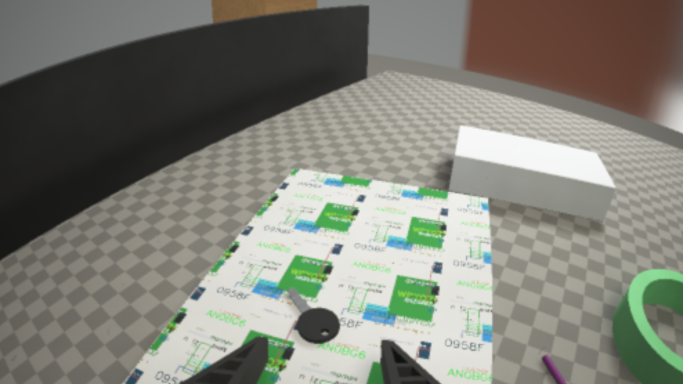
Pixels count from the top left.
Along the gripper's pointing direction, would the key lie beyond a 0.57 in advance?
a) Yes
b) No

a

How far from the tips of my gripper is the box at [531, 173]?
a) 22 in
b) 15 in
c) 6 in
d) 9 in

d

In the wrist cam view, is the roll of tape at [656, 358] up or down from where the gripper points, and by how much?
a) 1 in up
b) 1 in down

b

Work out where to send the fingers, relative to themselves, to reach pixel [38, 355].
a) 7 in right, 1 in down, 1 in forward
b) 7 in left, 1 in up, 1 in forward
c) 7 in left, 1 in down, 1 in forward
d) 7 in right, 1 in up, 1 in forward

c

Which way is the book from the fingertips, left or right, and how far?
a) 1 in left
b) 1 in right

b

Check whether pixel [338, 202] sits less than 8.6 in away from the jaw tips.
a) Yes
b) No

a

